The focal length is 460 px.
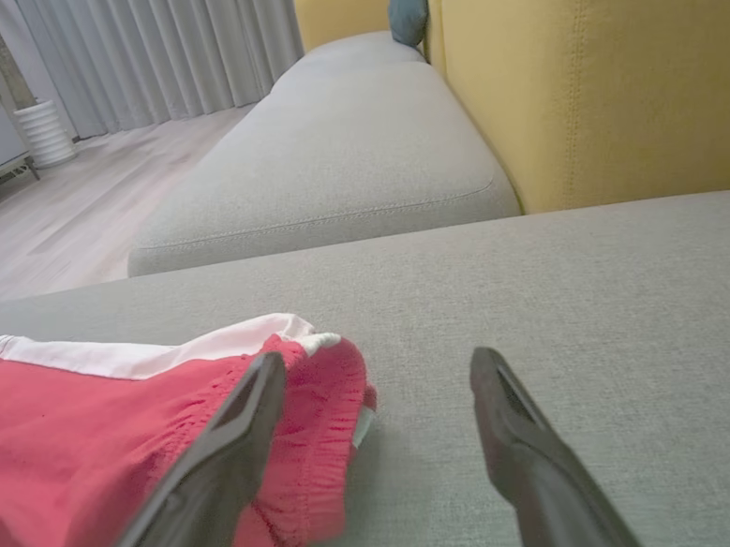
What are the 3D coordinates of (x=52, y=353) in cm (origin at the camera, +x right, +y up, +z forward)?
(-21.3, -5.5, 31.0)

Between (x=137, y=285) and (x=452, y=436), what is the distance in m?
0.356

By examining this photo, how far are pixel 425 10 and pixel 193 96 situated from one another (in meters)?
2.604

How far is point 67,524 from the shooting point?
17.4cm

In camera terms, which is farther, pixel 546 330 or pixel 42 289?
pixel 42 289

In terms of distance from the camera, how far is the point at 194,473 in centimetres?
7.1

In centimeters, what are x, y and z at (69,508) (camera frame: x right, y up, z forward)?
(-12.1, -9.6, 17.7)

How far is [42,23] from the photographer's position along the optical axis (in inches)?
137.16

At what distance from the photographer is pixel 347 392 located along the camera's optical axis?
7.55 inches

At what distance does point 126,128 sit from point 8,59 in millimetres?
949

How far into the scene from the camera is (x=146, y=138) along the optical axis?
129.93 inches

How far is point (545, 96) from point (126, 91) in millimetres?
3935

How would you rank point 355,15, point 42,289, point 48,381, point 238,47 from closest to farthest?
point 48,381, point 42,289, point 355,15, point 238,47

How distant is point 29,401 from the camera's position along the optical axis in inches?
10.81

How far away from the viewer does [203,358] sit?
0.828 feet

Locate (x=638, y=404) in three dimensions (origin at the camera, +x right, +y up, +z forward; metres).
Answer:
(0.130, -0.062, 0.210)

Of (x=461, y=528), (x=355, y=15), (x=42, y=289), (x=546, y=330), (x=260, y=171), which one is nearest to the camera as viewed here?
(x=461, y=528)

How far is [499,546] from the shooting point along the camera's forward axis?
6.59 inches

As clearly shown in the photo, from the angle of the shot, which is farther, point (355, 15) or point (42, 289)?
point (355, 15)

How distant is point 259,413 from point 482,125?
2.780ft

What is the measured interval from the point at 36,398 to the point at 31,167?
10.609ft

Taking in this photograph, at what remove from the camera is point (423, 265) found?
1.185ft

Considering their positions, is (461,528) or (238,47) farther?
(238,47)
